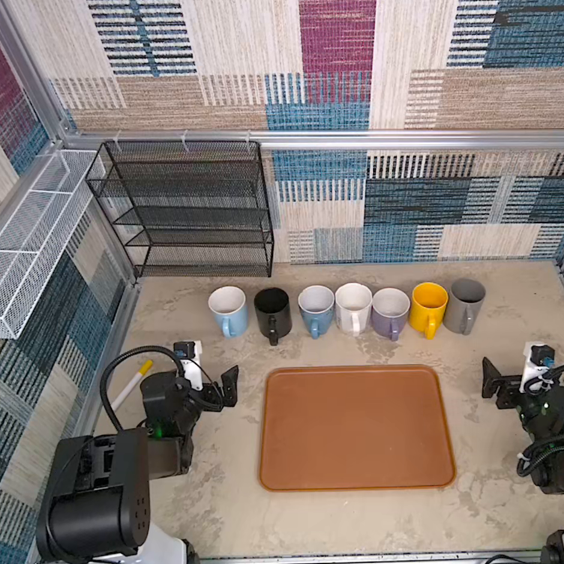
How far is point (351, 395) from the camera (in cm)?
97.9
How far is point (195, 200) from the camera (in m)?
1.12
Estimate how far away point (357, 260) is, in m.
1.27
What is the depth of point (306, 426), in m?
0.94
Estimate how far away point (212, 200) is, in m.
1.12
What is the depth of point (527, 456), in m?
0.74
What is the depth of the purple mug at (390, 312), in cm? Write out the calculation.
Edge pixels: (387, 337), (392, 288)
Actual span ≈ 11.8 cm
Span in pixels = √((392 - 387)² + (337 - 288)²) = 49 px
Focal length ≈ 460 px
Depth = focal length · actual span / span in pixels = 460 · 11.8 / 49 = 110.8 cm
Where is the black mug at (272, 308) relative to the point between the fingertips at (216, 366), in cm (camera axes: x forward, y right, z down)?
7.8, 10.6, -12.3
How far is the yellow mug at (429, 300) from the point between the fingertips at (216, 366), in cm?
50.7
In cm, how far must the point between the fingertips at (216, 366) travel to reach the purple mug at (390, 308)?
42.8
